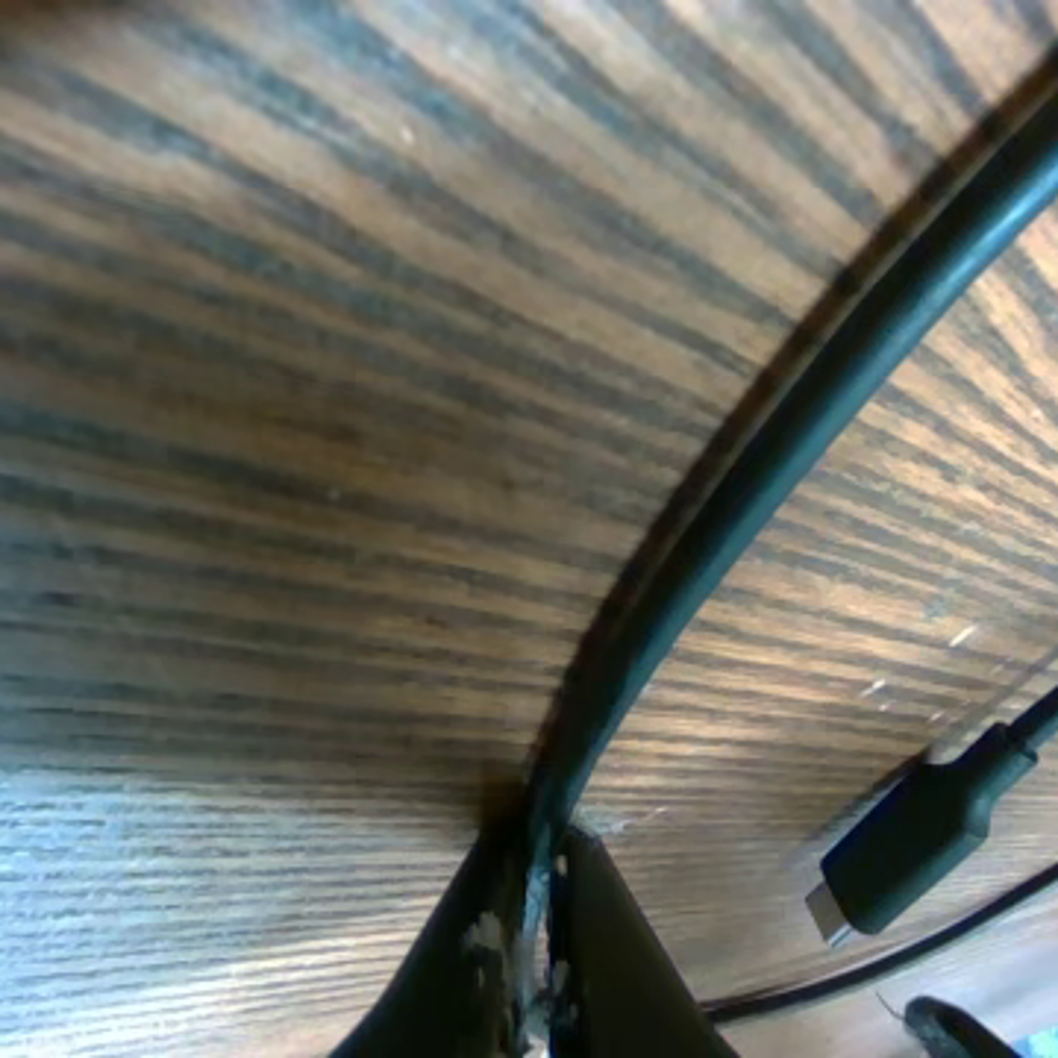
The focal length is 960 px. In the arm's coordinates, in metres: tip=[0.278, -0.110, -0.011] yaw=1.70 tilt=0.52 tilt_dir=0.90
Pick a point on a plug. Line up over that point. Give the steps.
Plug: pixel (918, 833)
Where the gripper would land: (523, 836)
Offset right in the picture ≈ 0.052 m
Offset up in the picture ≈ -0.025 m
Picture right, in the arm's axes = (cos(yaw), sin(yaw)) = (cos(1.70), sin(1.70)) = (-0.129, 0.992)
Picture up, in the arm's axes = (-sin(yaw), cos(yaw)) = (-0.992, -0.129)
Move = offset right * picture right + offset up * picture up = 0.052 * (-0.129, 0.992) + (-0.025) * (-0.992, -0.129) = (0.018, 0.055) m
Goal = tip + move = (0.278, -0.110) + (0.018, 0.055) = (0.296, -0.055) m
Length of the move = sqrt(0.018^2 + 0.055^2) = 0.058 m
Lined up before the move (within 0.02 m)? 0.058 >= 0.02, so no
